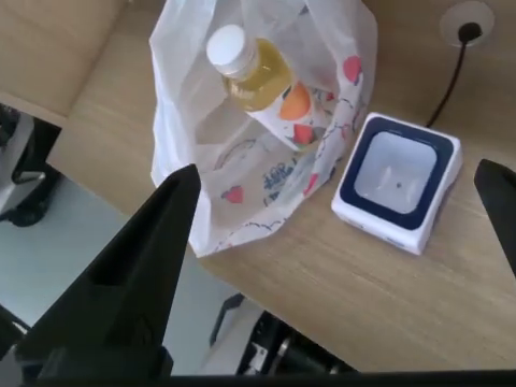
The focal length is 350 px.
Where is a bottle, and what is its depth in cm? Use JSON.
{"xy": [264, 89], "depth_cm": 30.8}
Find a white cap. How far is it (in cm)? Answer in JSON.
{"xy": [231, 49], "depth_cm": 27.9}
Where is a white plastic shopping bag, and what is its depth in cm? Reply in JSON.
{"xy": [260, 177], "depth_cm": 45.1}
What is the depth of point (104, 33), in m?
0.645
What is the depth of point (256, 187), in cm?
44.9
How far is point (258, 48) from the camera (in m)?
0.293
